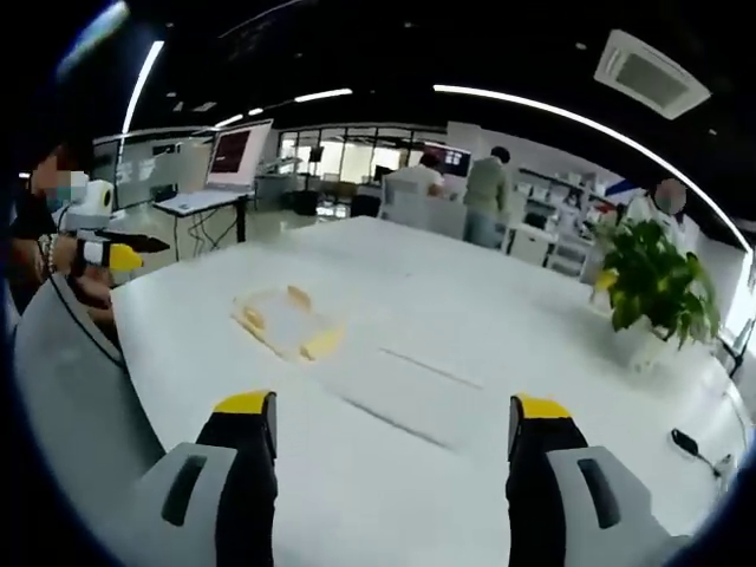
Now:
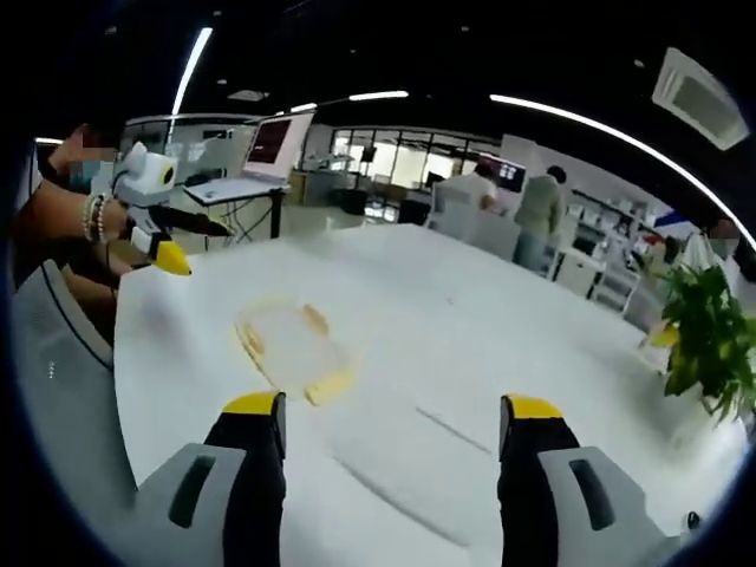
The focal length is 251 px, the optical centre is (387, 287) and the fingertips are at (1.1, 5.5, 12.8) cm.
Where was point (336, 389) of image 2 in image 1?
[328, 347]
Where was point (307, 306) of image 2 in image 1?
[290, 287]
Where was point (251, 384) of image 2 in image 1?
[256, 352]
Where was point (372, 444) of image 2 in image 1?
[364, 382]
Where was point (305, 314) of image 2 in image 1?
[290, 294]
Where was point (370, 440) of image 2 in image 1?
[361, 379]
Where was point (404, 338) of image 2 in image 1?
[375, 305]
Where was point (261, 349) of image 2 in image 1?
[261, 324]
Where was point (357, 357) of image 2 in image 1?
[342, 323]
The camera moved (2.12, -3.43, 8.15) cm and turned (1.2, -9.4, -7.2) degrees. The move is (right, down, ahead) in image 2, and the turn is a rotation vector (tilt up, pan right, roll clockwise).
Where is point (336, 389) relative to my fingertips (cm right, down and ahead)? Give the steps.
Match in image 1: (328, 347)
Lens distortion: too large to triangulate
Depth ≈ 26.0 cm
Right of the camera ≈ -5.7 cm
Down from the camera ≈ 11.5 cm
Offset = (right, down, depth) − fingertips = (-5.7, 11.5, 26.0) − (1.1, 5.5, 12.8) = (-6.8, 6.0, 13.2) cm
Would closing now pinch that exact spot? no
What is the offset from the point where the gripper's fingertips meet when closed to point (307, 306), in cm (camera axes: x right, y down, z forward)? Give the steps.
Match in image 1: (290, 287)
Lens distortion: too large to triangulate
Depth ≈ 34.3 cm
Right of the camera ≈ -11.3 cm
Down from the camera ≈ 2.7 cm
Offset = (right, down, depth) − fingertips = (-11.3, 2.7, 34.3) − (1.1, 5.5, 12.8) = (-12.4, -2.8, 21.5) cm
Would closing now pinch that exact spot? no
